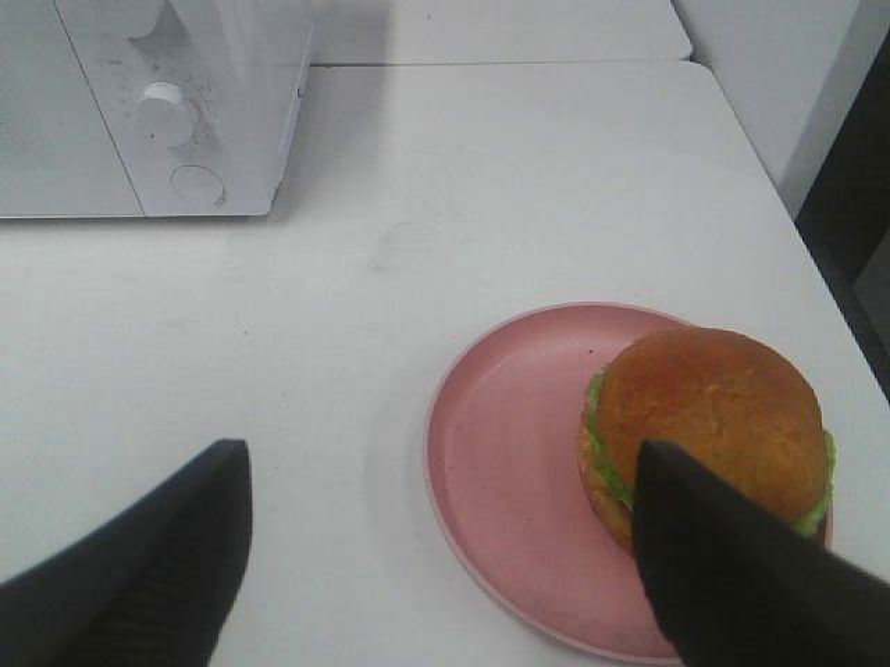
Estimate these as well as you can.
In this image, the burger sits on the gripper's right.
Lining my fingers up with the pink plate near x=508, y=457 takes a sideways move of 4.0 cm to the right.
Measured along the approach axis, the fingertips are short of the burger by 15.1 cm.
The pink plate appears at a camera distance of 39.0 cm.
